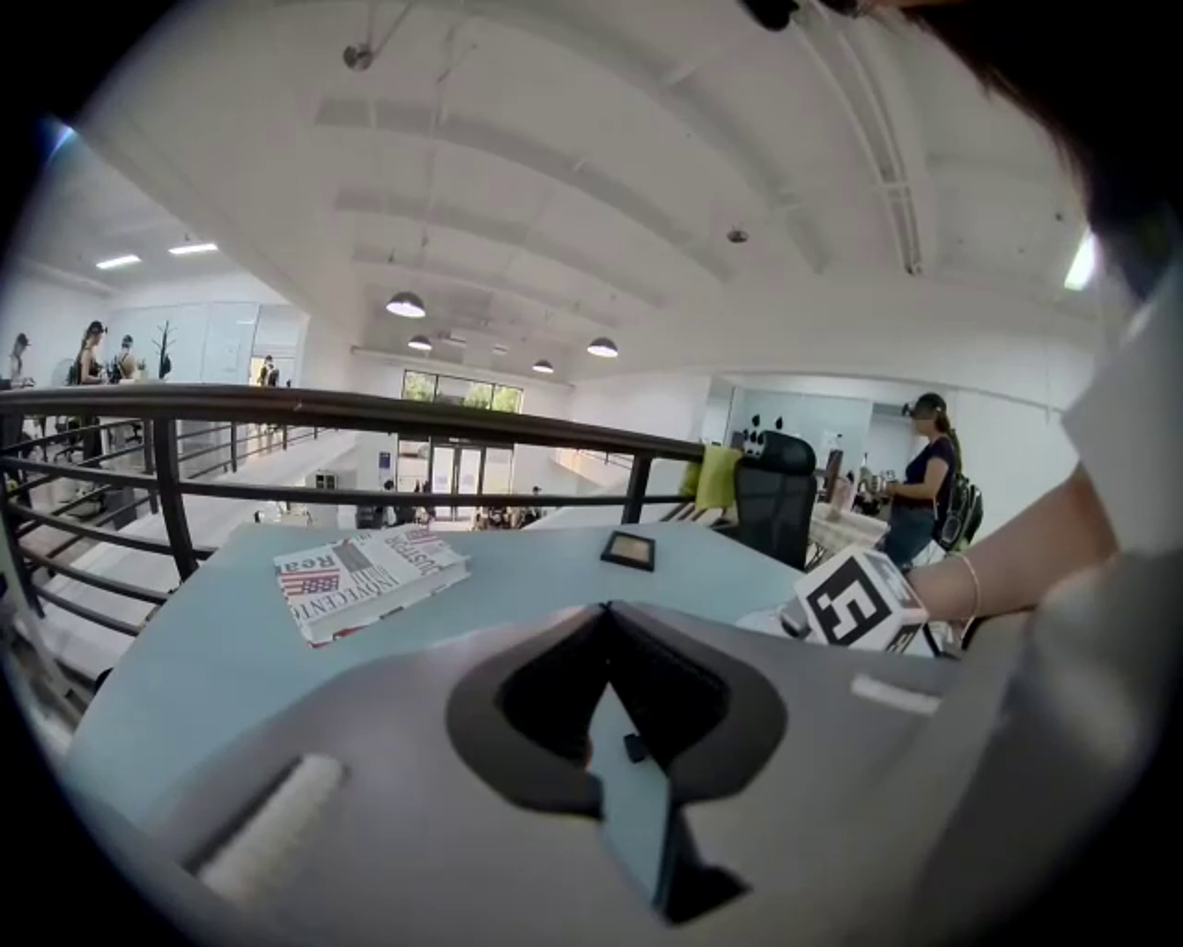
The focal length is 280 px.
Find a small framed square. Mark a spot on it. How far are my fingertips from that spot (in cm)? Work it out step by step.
Where the fingertips would meet: pixel (616, 596), depth: about 11.0 cm
Small framed square: pixel (625, 550), depth: about 59.2 cm
Ahead = object depth - fingertip depth = 59.2 - 11.0 = 48.2 cm
Right of the fingertips: about 5.5 cm
Down from the fingertips: about 12.6 cm
Distance = sqrt(ahead^2 + right^2 + down^2) = sqrt(48.2^2 + 5.5^2 + 12.6^2) = 50.1 cm
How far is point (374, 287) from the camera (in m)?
3.825
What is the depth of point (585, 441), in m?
0.797
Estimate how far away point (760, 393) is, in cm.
477.1
